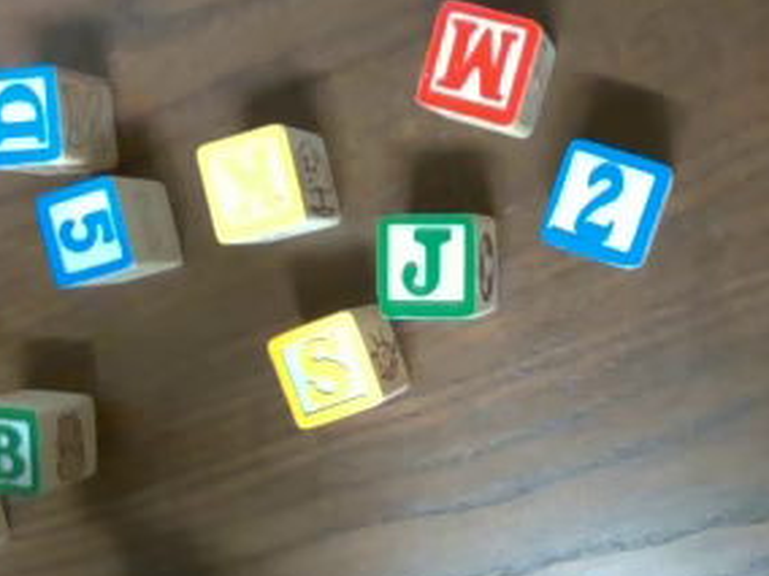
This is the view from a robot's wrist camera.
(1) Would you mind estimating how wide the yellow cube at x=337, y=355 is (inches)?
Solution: approximately 1.5 in
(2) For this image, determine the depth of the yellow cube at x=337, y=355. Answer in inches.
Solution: approximately 10.4 in
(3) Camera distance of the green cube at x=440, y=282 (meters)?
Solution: approximately 0.255 m
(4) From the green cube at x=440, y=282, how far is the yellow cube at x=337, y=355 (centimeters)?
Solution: approximately 3.9 cm
